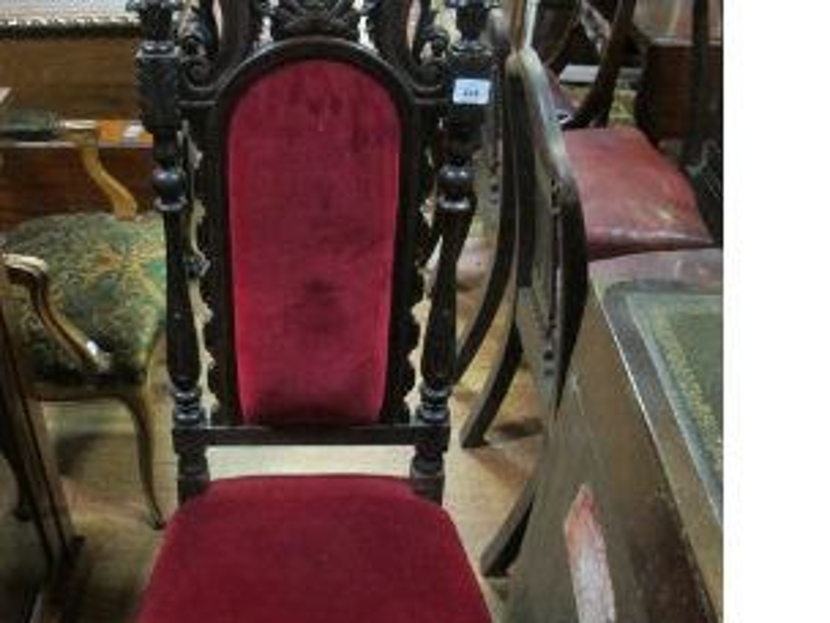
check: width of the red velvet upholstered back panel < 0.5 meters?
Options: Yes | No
Yes
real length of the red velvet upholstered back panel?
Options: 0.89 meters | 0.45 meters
0.45 meters
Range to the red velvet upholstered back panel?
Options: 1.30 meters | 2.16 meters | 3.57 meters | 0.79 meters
1.30 meters
